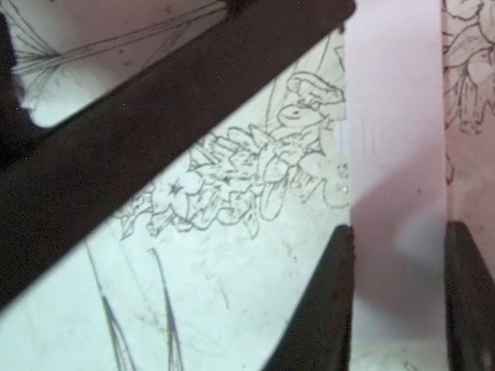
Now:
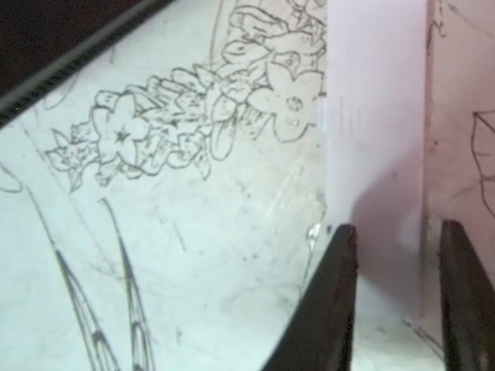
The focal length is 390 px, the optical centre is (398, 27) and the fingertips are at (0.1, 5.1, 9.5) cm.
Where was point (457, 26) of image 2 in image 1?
out of view
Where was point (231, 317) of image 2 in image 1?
out of view
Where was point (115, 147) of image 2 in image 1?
[168, 198]
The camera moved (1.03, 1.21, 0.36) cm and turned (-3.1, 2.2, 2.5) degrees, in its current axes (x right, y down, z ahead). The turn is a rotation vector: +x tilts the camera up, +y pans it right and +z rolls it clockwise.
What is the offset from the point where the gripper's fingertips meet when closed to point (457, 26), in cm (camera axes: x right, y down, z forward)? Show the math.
In image 1: out of view, so can't triangulate
Depth ~ 9.4 cm
Right of the camera = (x - centre x) * depth / focal length = (457 - 398) * 9.4 / 390 = 1.4 cm
Down from the camera = (y - centre y) * depth / focal length = (26 - 27) * 9.4 / 390 = 0.0 cm
From the fingertips = (right, down, depth) - fingertips = (1.4, 0.0, 9.4) - (0.1, 5.1, 9.5) = (1.3, -5.1, -0.1) cm
Would the fingertips close on that exact spot? no
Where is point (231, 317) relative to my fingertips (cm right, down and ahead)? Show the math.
In image 1: out of view, so can't triangulate
Depth ~ 10.8 cm
Right of the camera ~ -4.6 cm
Down from the camera ~ 7.5 cm
From the fingertips = (right, down, depth) - fingertips = (-4.6, 7.5, 10.8) - (0.1, 5.1, 9.5) = (-4.7, 2.4, 1.3) cm
Would the fingertips close on that exact spot? no
